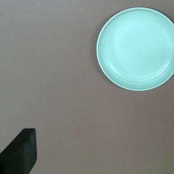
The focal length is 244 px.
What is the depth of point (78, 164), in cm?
66.4
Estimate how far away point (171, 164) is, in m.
0.66
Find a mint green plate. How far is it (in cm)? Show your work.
Location: (139, 48)
Opposite edges: (139, 7), (139, 90)
Size in pixels = 90 - 7 = 83 px
True size ≈ 19.9 cm
Distance = focal length * true size / size in pixels = 244 * 19.9 / 83 = 58.5 cm
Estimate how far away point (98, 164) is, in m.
0.66
